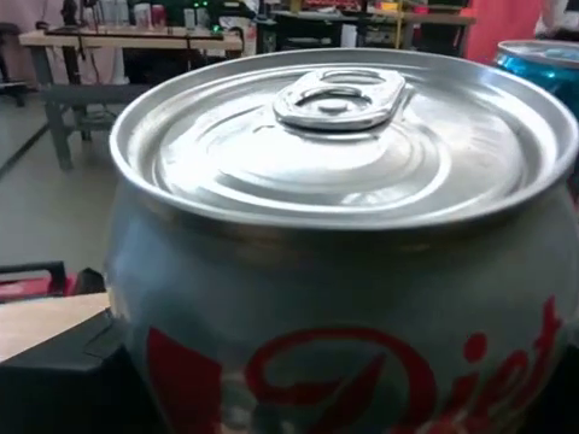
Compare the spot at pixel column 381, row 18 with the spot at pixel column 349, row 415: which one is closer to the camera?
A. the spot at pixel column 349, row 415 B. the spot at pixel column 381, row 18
A.

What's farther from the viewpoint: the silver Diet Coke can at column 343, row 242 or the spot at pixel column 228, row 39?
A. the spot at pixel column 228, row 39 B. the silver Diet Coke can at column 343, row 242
A.

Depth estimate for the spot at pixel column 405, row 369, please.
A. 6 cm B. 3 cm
A.

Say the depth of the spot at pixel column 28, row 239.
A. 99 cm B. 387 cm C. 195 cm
C.

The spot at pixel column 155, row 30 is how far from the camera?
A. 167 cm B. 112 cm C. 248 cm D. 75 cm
C.

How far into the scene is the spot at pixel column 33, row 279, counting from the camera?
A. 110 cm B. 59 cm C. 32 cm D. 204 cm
A.

